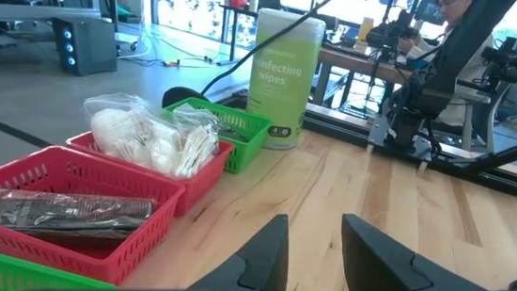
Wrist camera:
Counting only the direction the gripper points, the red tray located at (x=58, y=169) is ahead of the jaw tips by 19.8 centimeters.
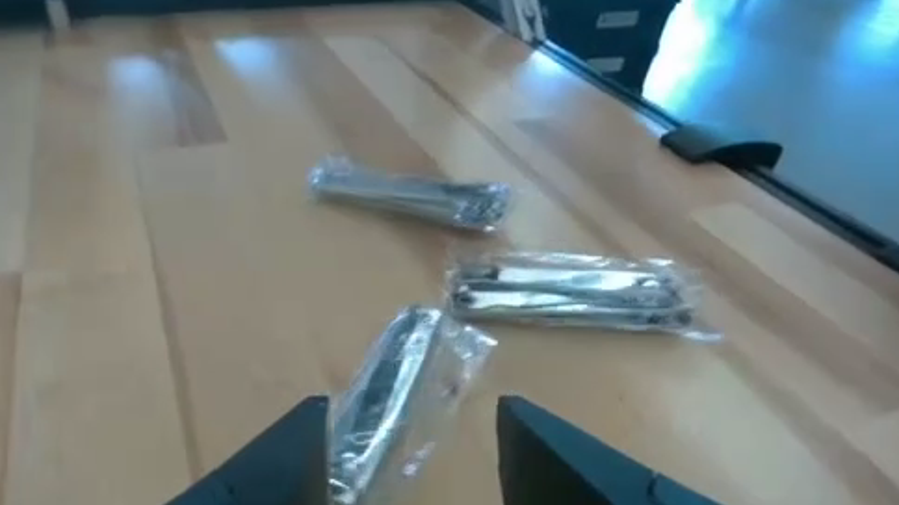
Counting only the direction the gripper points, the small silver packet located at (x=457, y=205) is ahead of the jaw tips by 14.6 centimeters.
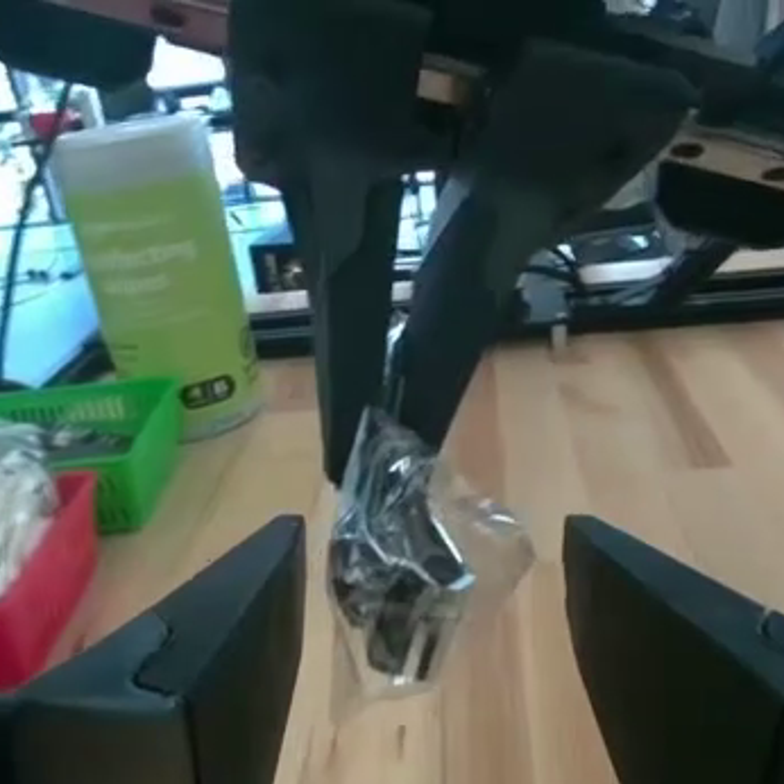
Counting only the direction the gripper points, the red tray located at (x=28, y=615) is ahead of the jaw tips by 17.9 centimeters.
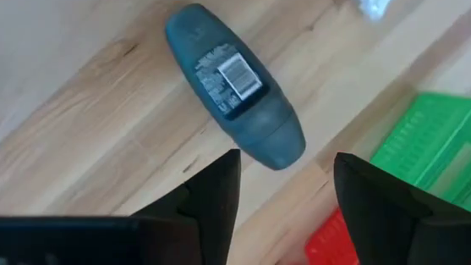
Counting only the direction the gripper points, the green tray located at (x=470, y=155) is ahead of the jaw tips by 19.2 centimeters.
